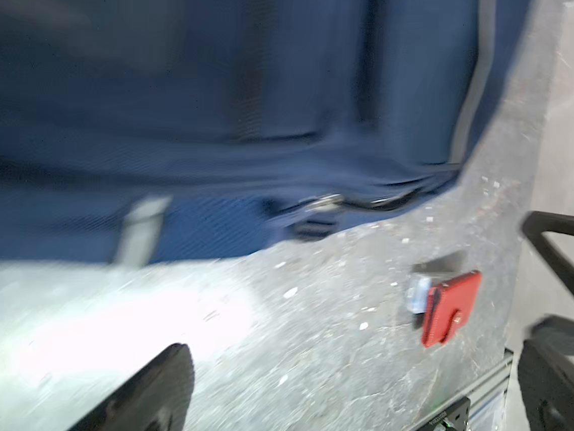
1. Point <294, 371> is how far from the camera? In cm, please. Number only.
31.1
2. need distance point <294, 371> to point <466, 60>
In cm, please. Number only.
27.1
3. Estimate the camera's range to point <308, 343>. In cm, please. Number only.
31.4
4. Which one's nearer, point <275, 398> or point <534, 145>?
point <275, 398>
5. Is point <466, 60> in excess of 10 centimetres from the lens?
yes
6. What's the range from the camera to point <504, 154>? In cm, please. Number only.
48.7
